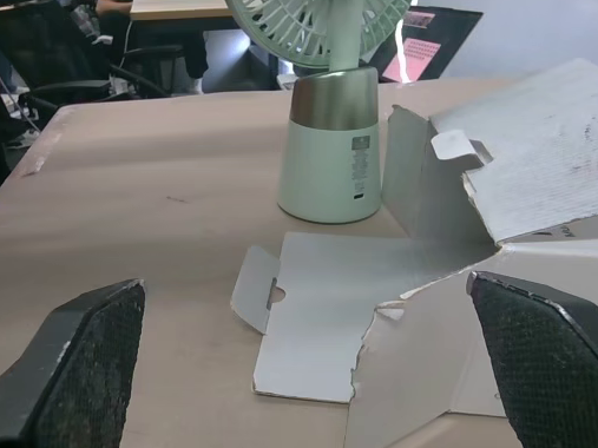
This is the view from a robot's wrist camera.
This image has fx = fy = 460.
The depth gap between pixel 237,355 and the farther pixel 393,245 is 80 millimetres.
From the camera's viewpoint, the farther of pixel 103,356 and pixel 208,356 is pixel 208,356.
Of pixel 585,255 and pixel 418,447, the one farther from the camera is pixel 418,447.
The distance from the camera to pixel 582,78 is 223 millimetres.
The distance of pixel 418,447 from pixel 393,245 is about 148 millimetres.
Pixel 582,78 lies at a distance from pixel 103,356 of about 239 millimetres.
